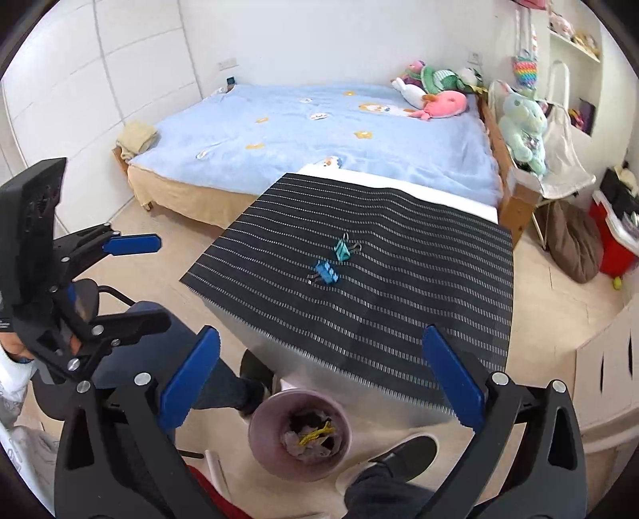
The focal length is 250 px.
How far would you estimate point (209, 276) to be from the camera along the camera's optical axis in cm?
32.1

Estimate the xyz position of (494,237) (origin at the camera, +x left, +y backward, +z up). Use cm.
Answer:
(-26.5, -30.2, 3.3)

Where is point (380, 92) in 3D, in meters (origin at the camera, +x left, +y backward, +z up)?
(-0.345, -1.128, 0.942)

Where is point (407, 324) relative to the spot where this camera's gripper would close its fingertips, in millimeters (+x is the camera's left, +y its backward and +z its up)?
(-92, -112, -32)

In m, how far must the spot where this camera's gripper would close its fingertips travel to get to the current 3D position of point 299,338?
0.128

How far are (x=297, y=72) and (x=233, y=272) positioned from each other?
172.5 centimetres

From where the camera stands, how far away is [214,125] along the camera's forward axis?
1088 mm

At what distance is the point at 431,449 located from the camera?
0.442m

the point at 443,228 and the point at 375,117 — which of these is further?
the point at 375,117

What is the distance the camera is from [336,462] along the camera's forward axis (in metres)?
0.367

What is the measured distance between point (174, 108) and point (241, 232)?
2218 mm

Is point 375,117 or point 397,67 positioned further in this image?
point 397,67

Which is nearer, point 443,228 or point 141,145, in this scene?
point 443,228

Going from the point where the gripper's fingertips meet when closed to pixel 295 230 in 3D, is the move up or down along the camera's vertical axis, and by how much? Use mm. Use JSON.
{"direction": "up", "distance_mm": 78}

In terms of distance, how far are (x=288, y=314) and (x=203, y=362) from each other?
0.608 ft

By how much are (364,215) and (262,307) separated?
0.646 ft

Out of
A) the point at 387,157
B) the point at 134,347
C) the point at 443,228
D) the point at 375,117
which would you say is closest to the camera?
the point at 134,347

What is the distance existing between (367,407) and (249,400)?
0.308 meters

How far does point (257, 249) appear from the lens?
343 millimetres

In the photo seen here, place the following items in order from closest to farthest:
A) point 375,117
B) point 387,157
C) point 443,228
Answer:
1. point 443,228
2. point 387,157
3. point 375,117

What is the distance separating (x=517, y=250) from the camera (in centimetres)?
85.3

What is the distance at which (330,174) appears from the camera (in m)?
0.460

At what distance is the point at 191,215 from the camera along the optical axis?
1004 mm

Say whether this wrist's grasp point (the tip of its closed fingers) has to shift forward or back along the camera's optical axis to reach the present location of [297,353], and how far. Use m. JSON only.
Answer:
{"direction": "forward", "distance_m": 0.111}

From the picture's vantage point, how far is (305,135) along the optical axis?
791 millimetres

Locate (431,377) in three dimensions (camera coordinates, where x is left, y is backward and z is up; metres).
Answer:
(-0.108, -0.199, -0.114)

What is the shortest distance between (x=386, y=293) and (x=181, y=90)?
8.190ft
